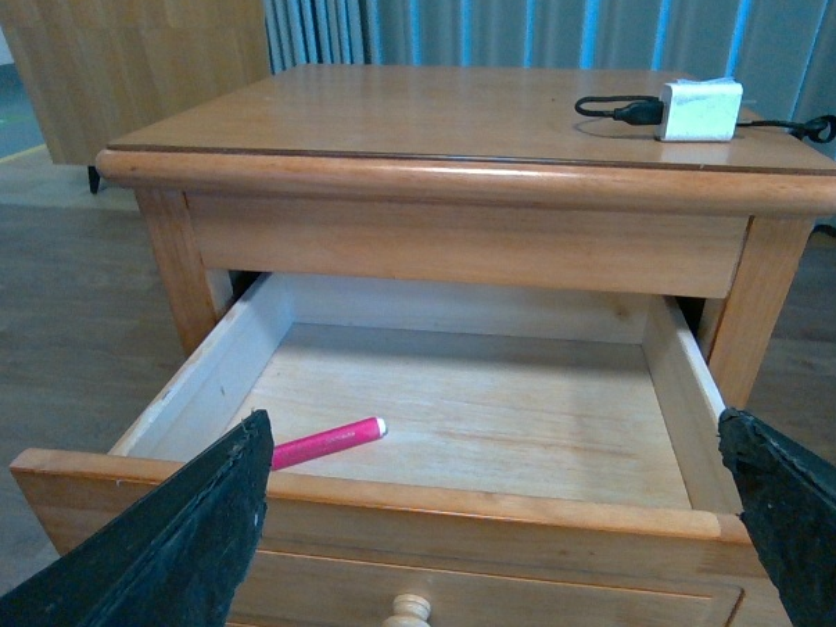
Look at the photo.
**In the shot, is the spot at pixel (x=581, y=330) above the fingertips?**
Yes.

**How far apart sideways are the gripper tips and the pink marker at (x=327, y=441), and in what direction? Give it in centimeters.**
Roughly 9.2 centimeters to the left.

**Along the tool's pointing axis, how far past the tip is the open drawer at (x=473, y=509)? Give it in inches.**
Roughly 3.2 inches ahead of the tips.

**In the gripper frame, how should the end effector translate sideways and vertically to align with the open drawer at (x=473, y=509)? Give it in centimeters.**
It's 0.4 centimeters to the right and 12.2 centimeters down in the gripper's frame.

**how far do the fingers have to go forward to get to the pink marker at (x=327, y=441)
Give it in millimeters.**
About 213 millimeters, forward only.

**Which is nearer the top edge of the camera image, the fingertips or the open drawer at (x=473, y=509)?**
The fingertips are nearer the top of the camera image than the open drawer at (x=473, y=509).

